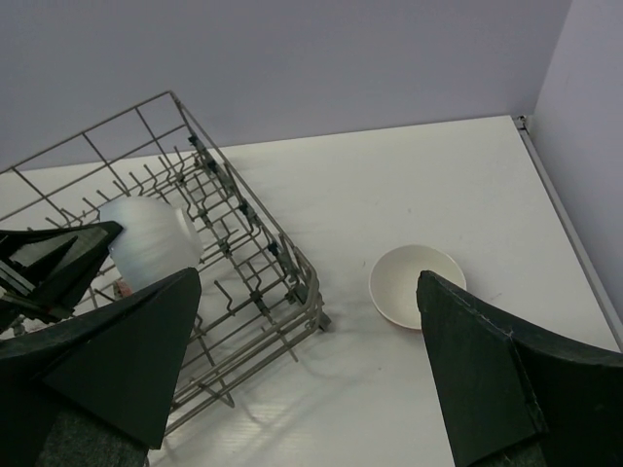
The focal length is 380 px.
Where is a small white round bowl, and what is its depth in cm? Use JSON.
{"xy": [394, 274], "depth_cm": 52.9}
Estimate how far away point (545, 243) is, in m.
0.53
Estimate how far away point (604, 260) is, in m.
0.52
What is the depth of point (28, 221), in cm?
70.8
